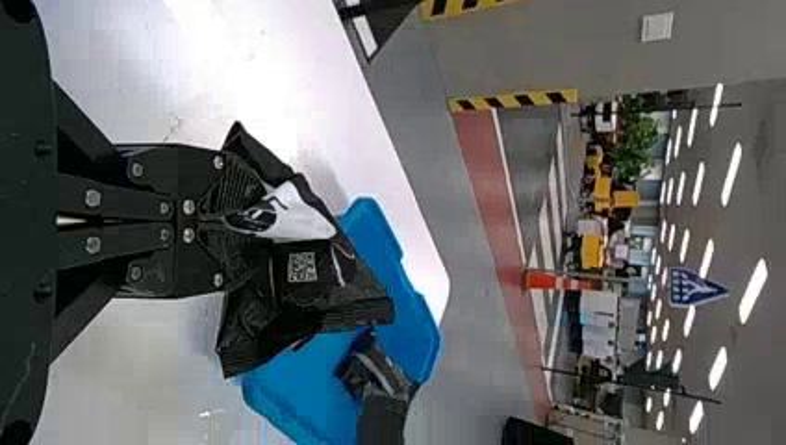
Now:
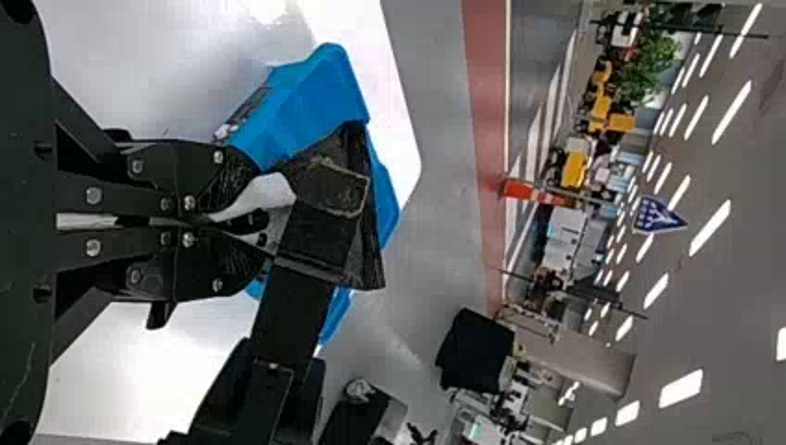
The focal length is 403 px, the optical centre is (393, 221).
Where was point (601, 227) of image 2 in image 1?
[635, 305]
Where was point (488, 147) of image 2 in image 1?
[502, 242]
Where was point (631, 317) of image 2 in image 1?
[700, 403]
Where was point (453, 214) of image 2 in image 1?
[480, 315]
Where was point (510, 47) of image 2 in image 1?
[504, 149]
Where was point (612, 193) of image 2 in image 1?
[637, 268]
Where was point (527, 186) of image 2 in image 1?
[549, 274]
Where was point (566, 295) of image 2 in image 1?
[618, 386]
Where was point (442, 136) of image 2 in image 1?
[456, 240]
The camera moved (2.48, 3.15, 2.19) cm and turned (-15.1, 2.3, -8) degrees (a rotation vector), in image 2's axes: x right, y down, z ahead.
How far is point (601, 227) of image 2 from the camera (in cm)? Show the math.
In image 1: (635, 305)
Lens distortion: small
Corrected for the turn = (635, 305) rotated by (15.1, -2.3, 8) degrees = (601, 227)
Parallax in x = 601 - 601 = 0 px, too small to triangulate
Estimated depth ≈ 894.8 cm
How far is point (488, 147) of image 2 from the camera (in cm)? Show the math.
In image 1: (502, 242)
Lens distortion: small
Corrected for the turn = (502, 242) rotated by (15.1, -2.3, 8) degrees = (490, 149)
Parallax in x = 490 - 488 = 2 px, too small to triangulate
Estimated depth ≈ 407.7 cm
